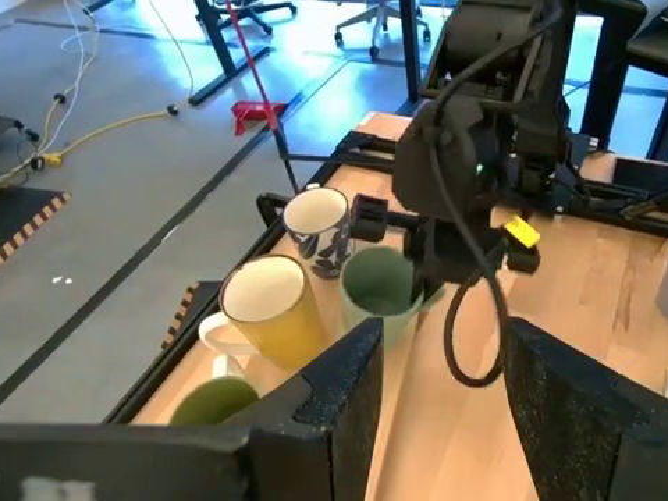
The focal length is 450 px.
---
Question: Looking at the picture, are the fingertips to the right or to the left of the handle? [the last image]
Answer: right

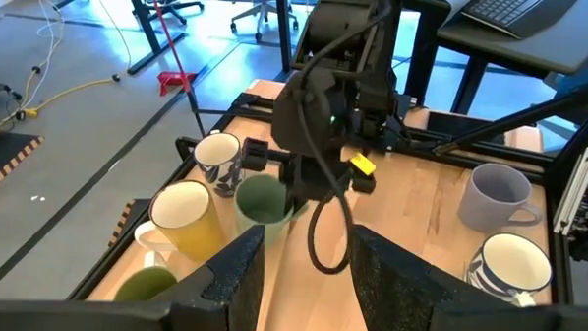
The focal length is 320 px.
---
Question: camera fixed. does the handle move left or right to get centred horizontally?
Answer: right

